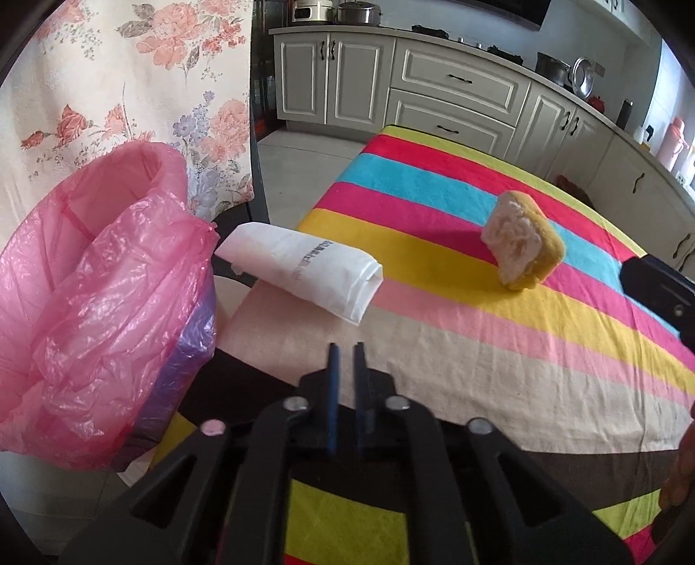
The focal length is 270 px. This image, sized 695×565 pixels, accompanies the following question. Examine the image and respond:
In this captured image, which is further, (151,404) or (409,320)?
(409,320)

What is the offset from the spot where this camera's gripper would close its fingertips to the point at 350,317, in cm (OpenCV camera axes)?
(0.3, -1.9, 0.3)

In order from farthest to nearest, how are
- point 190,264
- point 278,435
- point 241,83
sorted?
1. point 241,83
2. point 190,264
3. point 278,435

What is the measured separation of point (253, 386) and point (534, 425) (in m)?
0.165

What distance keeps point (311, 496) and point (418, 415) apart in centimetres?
7.6

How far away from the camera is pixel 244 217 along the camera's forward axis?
581mm

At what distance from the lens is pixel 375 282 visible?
14.3 cm

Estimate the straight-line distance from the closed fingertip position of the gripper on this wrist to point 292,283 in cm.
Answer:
4.6

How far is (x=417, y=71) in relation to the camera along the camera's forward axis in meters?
1.064

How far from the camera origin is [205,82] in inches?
11.07

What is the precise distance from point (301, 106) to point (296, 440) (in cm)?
188.5

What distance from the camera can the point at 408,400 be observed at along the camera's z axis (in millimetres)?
79

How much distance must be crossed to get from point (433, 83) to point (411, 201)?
1400mm

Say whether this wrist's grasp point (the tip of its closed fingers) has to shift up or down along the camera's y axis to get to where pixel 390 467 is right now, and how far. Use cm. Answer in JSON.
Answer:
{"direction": "down", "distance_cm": 5.3}

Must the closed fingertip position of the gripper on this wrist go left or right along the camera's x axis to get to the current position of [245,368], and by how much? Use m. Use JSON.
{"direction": "left", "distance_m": 0.054}

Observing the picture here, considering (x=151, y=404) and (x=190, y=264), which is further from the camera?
(x=190, y=264)

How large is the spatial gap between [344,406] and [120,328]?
107 millimetres

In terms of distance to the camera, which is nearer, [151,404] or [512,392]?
[151,404]

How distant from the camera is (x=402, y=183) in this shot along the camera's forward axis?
237 mm

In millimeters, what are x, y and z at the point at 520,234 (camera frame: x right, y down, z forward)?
(117, -35, 150)

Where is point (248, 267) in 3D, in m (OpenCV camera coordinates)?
(-0.056, -0.010, 0.147)

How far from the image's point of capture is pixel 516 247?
6.10 inches

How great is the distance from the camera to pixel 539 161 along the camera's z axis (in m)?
1.137

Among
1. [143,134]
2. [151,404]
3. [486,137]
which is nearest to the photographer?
[151,404]

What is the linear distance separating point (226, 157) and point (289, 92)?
1444 mm

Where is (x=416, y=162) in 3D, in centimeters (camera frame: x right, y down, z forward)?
(7.7, -13.4, 26.4)

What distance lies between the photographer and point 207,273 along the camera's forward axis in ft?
0.472
